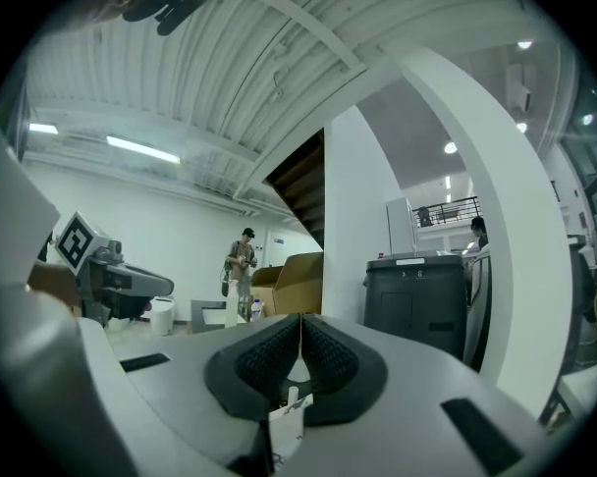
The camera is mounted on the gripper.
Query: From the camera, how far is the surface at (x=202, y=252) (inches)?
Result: Looks like 108.0 in.
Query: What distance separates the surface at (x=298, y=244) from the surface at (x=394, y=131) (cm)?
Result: 433.0 cm or so.
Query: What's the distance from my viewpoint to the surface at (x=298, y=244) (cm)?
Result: 421.4 cm, roughly.
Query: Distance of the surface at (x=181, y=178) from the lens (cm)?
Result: 237.0 cm from the camera.
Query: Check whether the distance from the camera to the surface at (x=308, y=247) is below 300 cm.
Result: no
